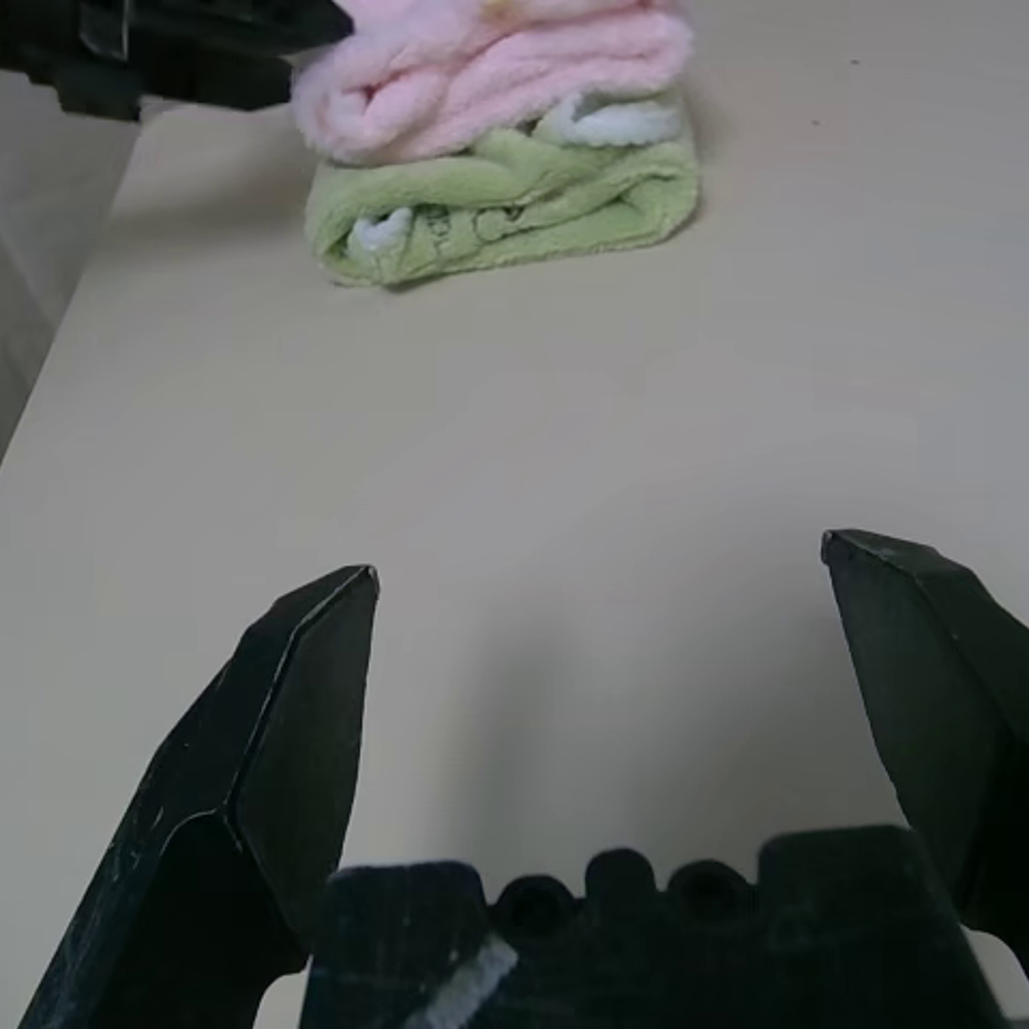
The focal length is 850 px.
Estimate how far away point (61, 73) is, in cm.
30.7
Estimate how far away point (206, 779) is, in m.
0.079
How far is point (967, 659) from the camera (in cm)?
8.7
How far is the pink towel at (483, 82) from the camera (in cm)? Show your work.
Real size ≈ 13.9 cm
Edge pixels: (296, 82), (672, 82)
Size in the image = 672 - 296 = 376 px
Distance from the camera = focal length · real size / size in the image = 850 · 13.9 / 376 = 31.4 cm
